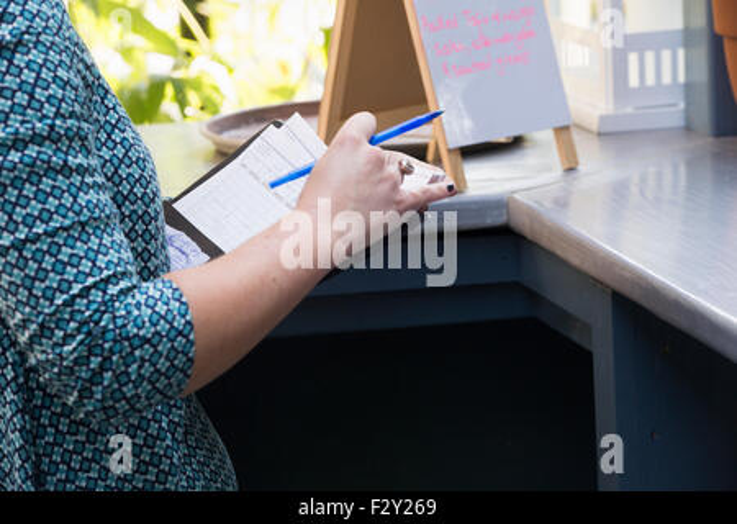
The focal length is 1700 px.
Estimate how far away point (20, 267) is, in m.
0.964
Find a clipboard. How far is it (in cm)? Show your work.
Pixel: (184, 221)
Opposite edges: (184, 233), (272, 120)
Size in the image = √((272 - 184)² + (233 - 120)²) = 143 px
Actual size ≈ 10.7 cm
Depth = focal length · actual size / size in the image = 1700 · 10.7 / 143 = 127.2 cm
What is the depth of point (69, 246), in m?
0.970
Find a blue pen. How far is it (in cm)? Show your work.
Pixel: (372, 141)
Opposite edges: (269, 185), (443, 112)
Size in the image = √((443 - 269)² + (185 - 112)²) = 189 px
Actual size ≈ 13.3 cm
Depth = focal length · actual size / size in the image = 1700 · 13.3 / 189 = 119.6 cm
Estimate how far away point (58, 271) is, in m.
0.964
